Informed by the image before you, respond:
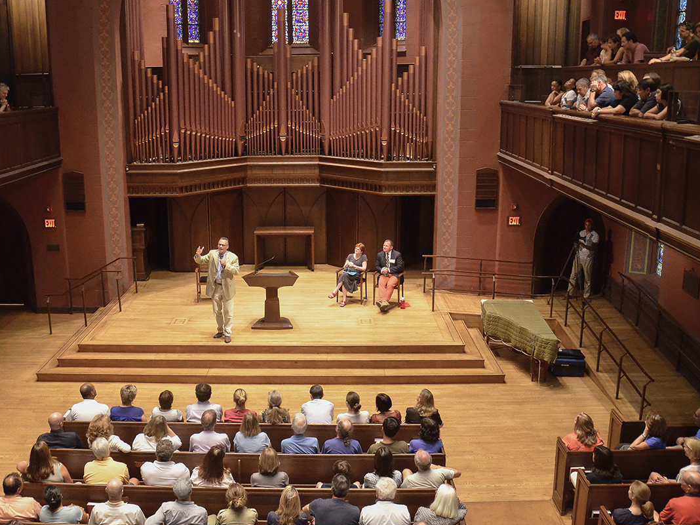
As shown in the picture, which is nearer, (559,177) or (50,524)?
(50,524)

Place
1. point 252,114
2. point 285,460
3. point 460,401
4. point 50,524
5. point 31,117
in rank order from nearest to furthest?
point 50,524, point 285,460, point 460,401, point 31,117, point 252,114

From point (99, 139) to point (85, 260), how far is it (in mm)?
2374

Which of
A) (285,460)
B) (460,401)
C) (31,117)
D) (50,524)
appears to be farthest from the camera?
(31,117)

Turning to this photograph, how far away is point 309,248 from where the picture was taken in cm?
1743

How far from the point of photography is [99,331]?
13206 mm

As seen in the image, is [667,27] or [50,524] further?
[667,27]

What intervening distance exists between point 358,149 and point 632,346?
6.33m

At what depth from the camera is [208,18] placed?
1848cm

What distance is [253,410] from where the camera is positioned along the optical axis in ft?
36.5

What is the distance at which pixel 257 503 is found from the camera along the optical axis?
7.29 meters

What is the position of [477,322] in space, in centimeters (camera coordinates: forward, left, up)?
(1433, -223, -105)

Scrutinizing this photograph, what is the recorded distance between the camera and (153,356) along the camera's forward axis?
41.2ft

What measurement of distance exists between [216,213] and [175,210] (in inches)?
33.9

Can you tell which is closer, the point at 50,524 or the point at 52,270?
the point at 50,524

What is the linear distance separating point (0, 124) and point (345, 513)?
9084 mm

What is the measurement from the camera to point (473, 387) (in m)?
12.2

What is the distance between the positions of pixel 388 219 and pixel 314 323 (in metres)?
4.23

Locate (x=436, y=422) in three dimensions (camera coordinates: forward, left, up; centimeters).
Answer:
(876, -93, -172)

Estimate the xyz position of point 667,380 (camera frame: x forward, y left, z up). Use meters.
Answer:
(12.31, -4.71, -1.75)

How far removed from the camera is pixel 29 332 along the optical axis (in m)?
14.4

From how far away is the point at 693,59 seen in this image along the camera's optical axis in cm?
945

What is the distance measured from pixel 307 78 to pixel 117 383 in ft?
24.4
